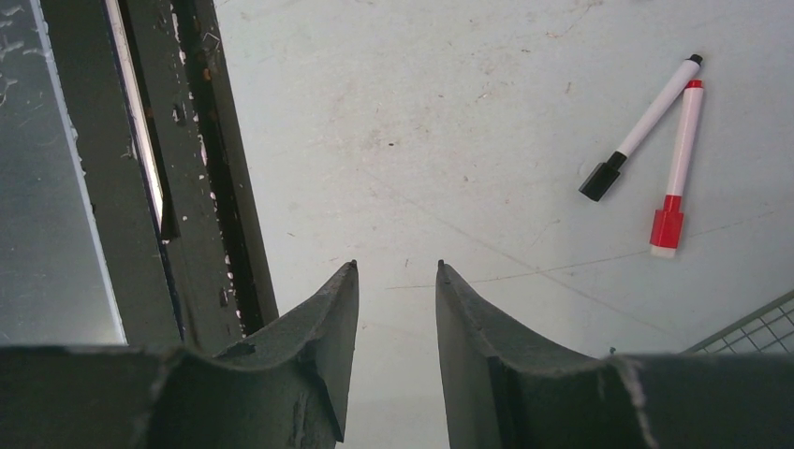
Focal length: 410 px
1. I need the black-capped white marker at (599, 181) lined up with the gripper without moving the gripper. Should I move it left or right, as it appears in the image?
left
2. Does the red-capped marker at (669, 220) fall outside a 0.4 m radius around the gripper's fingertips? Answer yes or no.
no
